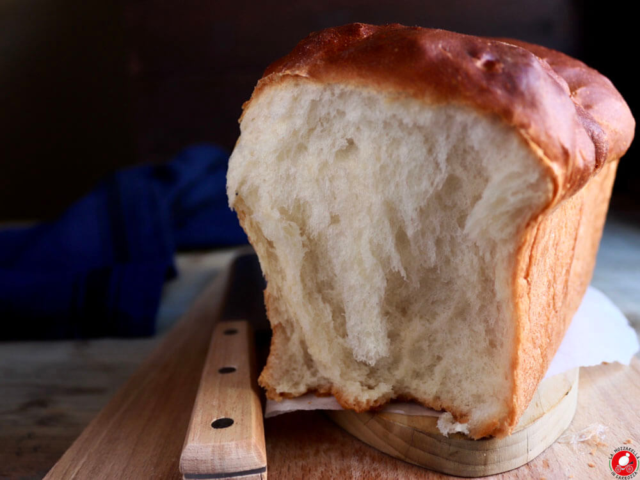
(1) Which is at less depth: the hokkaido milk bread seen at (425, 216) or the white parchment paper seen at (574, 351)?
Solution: the hokkaido milk bread
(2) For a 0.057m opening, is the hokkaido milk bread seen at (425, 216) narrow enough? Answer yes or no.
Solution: no
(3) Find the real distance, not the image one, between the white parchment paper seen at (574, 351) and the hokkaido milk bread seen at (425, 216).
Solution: roughly 10cm
